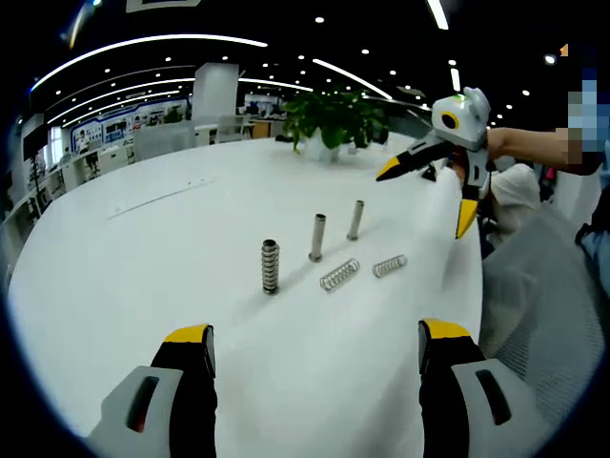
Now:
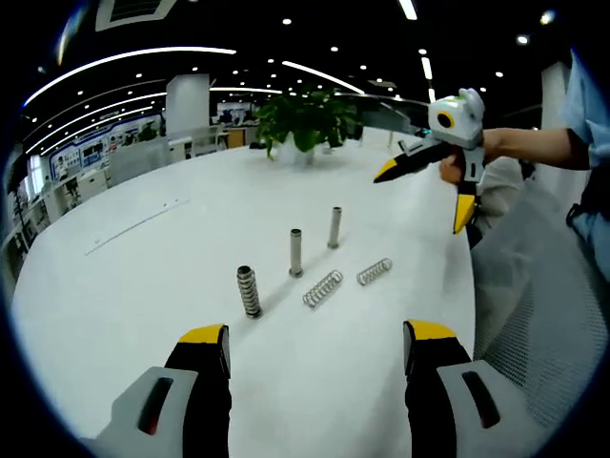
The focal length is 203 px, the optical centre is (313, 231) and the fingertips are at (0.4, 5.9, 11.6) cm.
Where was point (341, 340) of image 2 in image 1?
[353, 325]
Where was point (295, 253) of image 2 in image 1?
[318, 237]
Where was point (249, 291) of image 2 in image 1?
[271, 265]
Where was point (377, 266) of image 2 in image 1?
[393, 261]
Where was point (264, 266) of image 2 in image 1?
[284, 248]
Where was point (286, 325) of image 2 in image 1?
[301, 306]
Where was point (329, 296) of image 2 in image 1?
[344, 283]
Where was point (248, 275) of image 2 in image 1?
[273, 248]
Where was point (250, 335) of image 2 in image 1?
[264, 311]
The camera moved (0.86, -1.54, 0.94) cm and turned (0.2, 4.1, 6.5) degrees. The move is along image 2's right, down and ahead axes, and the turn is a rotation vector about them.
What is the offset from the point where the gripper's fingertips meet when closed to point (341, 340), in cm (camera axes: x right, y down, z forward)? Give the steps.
In image 1: (353, 325)
Lens distortion: too large to triangulate
Depth by eye ~ 16.6 cm
Right of the camera ~ 2.6 cm
Down from the camera ~ 10.0 cm
Offset = (right, down, depth) - fingertips = (2.6, 10.0, 16.6) - (0.4, 5.9, 11.6) = (2.2, 4.1, 5.0) cm
Is that point where the fingertips would close? no
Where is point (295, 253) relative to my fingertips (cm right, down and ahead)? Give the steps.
In image 1: (318, 237)
Lens distortion: small
Without the rotation = (318, 237) rotated by (-0.2, -4.1, -6.5) degrees = (304, 238)
Parallax in y = 238 - 253 = -15 px
Pixels from centre = 238 - 231 = 7 px
Depth = (focal length * move down - pixels from centre * move ahead) / parallax = (203 * (-1.54) - 7 * 0.94) / (-15) = (-312.62 - 6.58) / (-15) = -319.2 / (-15) = 21.3 cm
Right of the camera = (x - centre x) * depth / focal length = (295 - 313) * 21.3 / 203 = -1.9 cm
Down from the camera = (y - centre y) * depth / focal length = (253 - 231) * 21.3 / 203 = 2.3 cm
Offset = (right, down, depth) - fingertips = (-1.9, 2.3, 21.3) - (0.4, 5.9, 11.6) = (-2.3, -3.6, 9.7) cm
Is that point where the fingertips would close? no
